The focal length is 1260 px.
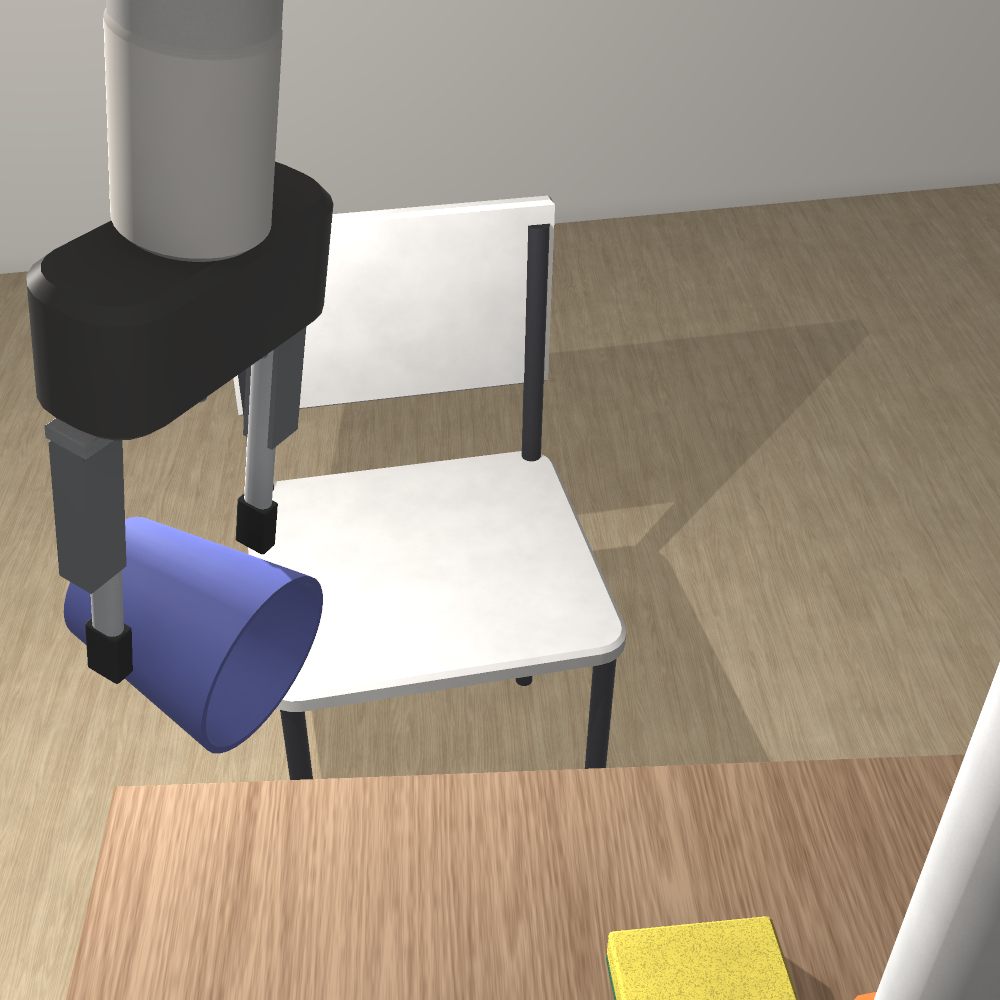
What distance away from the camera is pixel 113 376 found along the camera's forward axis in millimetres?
381

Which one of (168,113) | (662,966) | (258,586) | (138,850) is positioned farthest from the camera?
(138,850)

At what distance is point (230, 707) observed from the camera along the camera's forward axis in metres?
0.549

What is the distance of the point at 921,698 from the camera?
2066mm

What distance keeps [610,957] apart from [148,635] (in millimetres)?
352

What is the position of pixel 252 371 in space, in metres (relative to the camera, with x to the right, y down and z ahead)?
(-0.098, -0.051, 0.497)

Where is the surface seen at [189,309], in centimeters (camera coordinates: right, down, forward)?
(-9.6, -5.9, 38.8)

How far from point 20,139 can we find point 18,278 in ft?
1.156

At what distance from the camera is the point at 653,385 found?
280.1 cm

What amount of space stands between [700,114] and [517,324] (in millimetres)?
1917

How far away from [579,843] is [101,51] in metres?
2.648

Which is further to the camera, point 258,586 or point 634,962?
point 634,962

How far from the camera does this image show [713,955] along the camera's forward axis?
2.282 feet

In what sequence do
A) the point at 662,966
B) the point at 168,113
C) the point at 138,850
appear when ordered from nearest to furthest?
the point at 168,113
the point at 662,966
the point at 138,850

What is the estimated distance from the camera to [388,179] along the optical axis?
325.3cm

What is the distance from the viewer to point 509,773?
828 mm

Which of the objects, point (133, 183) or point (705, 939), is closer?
point (133, 183)

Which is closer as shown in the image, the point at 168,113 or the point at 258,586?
the point at 168,113

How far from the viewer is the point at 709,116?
3345 millimetres

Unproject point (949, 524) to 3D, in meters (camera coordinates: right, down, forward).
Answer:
(0.866, 0.047, 2.425)

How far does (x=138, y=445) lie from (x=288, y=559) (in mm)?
1105

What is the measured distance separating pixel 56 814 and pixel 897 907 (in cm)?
144.4

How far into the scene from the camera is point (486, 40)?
121.67 inches
